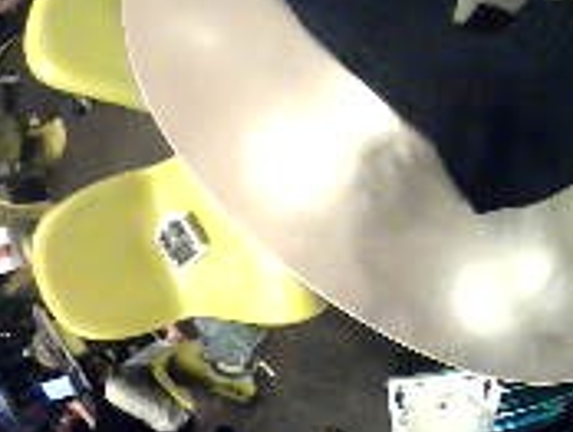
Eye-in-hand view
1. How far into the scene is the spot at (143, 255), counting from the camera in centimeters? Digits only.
66.4
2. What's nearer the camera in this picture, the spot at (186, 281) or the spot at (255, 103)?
spot at (255, 103)
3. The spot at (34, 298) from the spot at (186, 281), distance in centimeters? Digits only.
295.5
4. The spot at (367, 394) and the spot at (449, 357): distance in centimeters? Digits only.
116.2
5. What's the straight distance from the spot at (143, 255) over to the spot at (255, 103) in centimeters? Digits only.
65.5
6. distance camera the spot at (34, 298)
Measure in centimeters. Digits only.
184.6
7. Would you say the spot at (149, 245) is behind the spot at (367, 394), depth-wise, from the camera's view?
No
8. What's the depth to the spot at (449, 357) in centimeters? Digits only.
16.6
